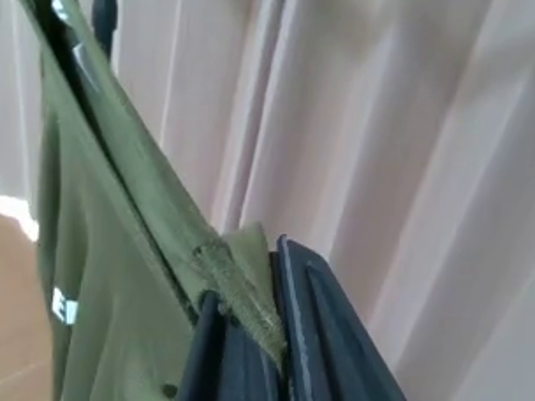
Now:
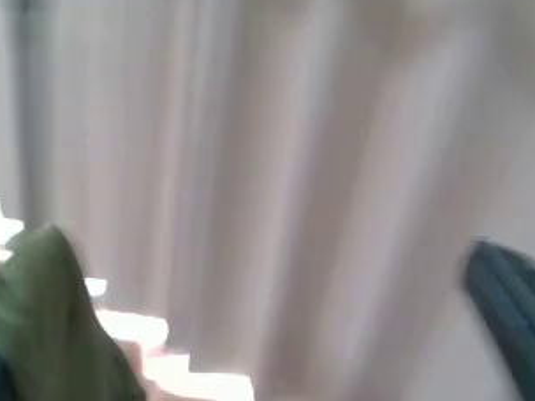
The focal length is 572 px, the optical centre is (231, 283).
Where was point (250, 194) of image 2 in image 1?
[298, 218]
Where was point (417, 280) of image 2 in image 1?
[456, 316]
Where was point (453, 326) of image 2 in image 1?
[488, 364]
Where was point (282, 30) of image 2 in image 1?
[345, 65]
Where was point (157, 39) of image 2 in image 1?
[223, 64]
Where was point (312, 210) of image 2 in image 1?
[357, 239]
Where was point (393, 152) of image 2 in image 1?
[443, 190]
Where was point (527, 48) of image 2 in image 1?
out of view
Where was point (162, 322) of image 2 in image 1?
hidden
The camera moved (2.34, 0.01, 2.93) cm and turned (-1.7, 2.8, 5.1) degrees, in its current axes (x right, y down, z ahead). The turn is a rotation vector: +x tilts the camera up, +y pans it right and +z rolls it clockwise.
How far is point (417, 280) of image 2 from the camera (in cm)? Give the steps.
Same point in image 1: (456, 316)
Lens distortion: small
Corrected for the turn = (456, 316) rotated by (1.7, -2.8, -5.1) degrees = (425, 280)
Parallax in x = 425 - 417 = 8 px, too small to triangulate
Depth ≈ 84.8 cm
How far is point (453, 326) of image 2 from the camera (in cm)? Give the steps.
Same point in image 1: (488, 364)
Lens distortion: small
Corrected for the turn = (488, 364) rotated by (1.7, -2.8, -5.1) degrees = (460, 324)
Parallax in x = 460 - 453 = 7 px, too small to triangulate
Depth ≈ 85.6 cm
